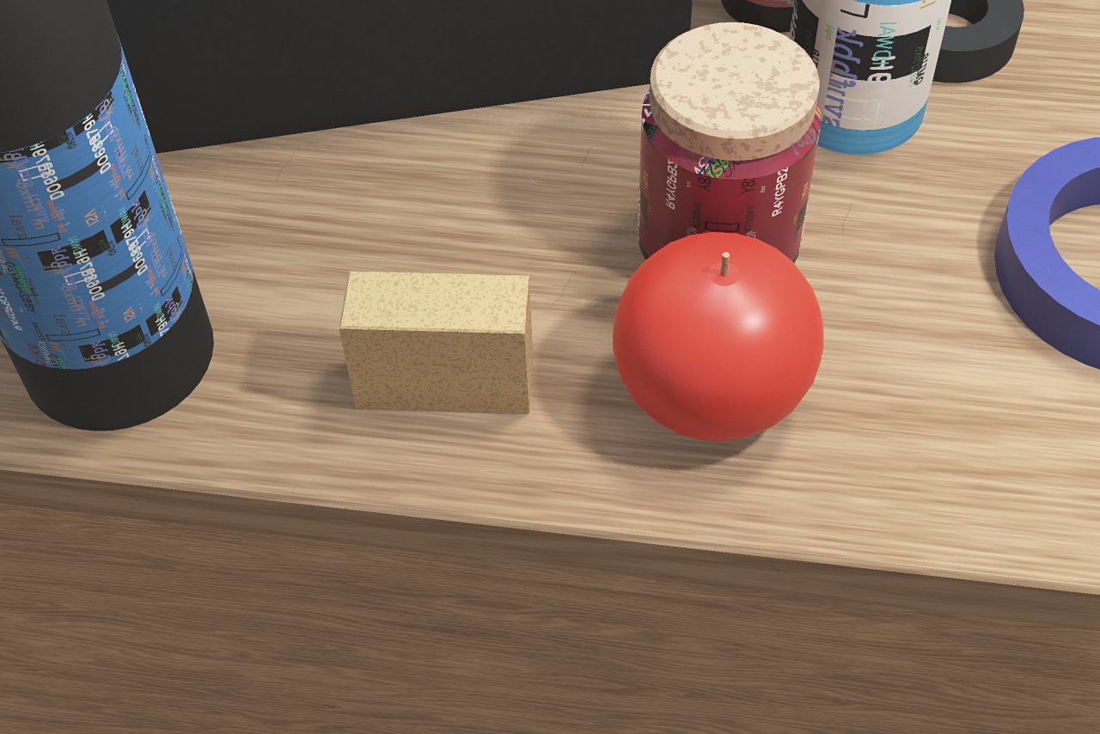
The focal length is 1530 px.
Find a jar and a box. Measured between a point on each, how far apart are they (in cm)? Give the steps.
Jar: pixel (728, 138), depth ~ 54.9 cm
Box: pixel (438, 341), depth ~ 55.6 cm
Difference in the image plane ~ 12.7 cm
Depth difference = 55.6 - 54.9 = 0.7 cm
Distance = sqrt(difference in the image plane**2 + depth difference**2) = sqrt(12.7**2 + 0.7**2) = 12.7 cm
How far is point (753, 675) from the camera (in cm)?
139.8
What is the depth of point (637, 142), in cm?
67.7
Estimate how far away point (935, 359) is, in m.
0.602
